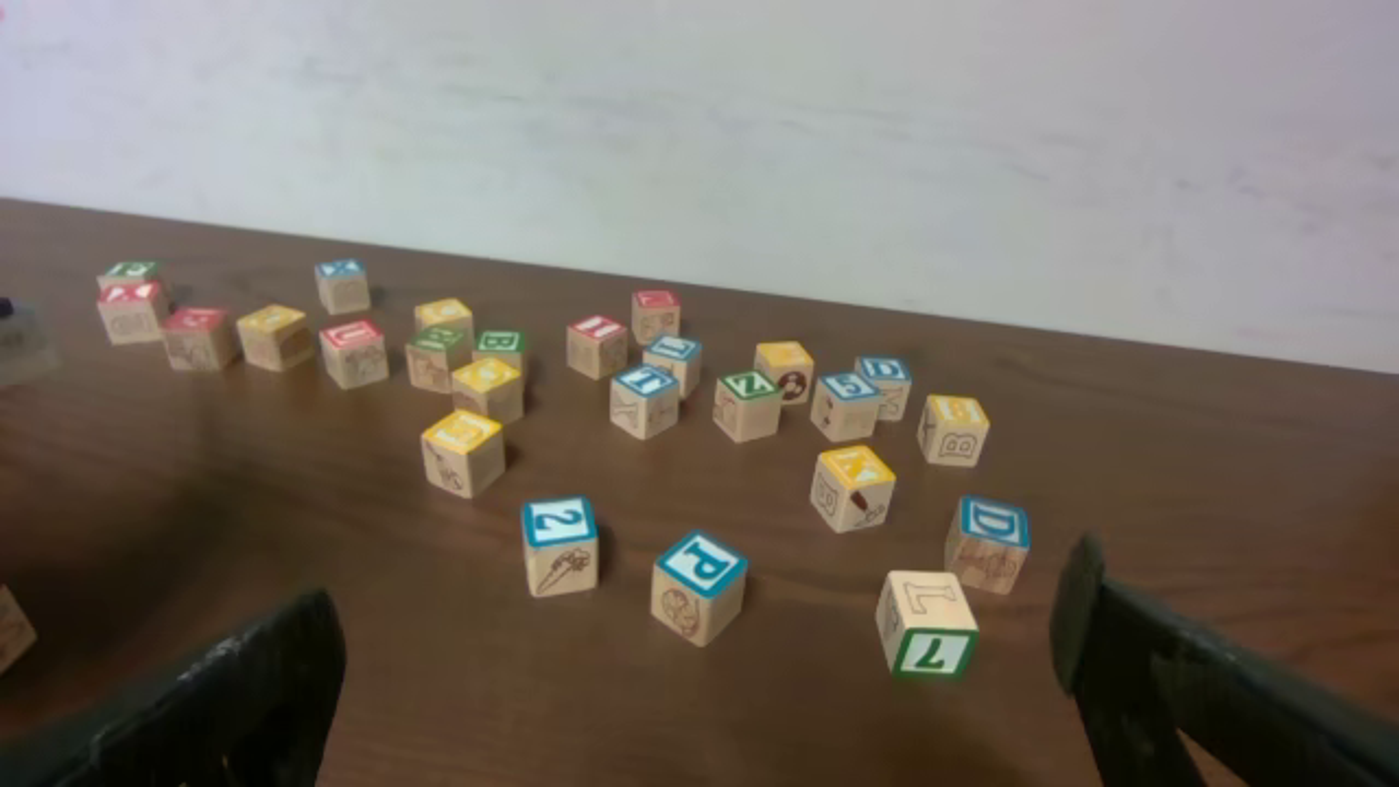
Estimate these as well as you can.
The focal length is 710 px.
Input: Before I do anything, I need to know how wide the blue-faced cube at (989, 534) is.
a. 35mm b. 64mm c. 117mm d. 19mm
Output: a
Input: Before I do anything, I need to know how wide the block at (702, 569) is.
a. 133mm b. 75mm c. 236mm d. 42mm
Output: d
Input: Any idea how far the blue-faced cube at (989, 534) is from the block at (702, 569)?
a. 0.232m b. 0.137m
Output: b
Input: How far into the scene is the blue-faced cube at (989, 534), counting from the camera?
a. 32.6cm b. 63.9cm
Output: a
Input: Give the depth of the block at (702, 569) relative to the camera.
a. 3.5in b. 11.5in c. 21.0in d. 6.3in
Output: b
